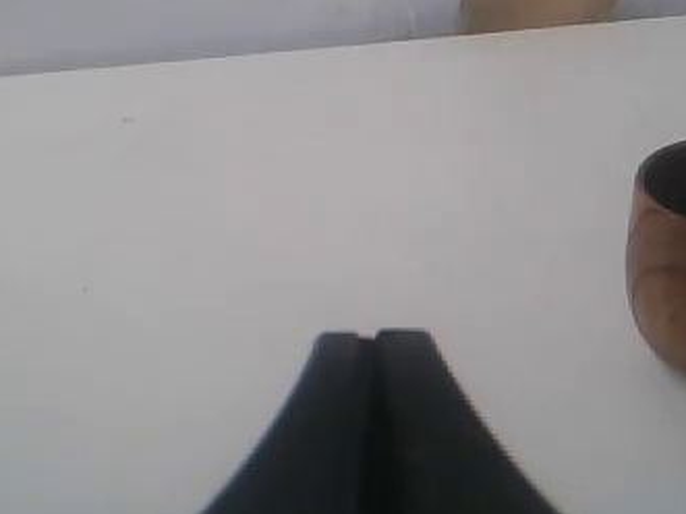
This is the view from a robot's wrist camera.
- depth of point (121, 311)
Measure in millimeters. No need to be exact. Write numbers in words.
- four hundred seventy-five millimetres
- How far off is point (676, 48) from whoever took this picture, in millimeters? No need to be exact. Write numbers in words.
- six hundred thirty-seven millimetres
- closer to camera: point (668, 378) or point (13, 220)?
- point (668, 378)
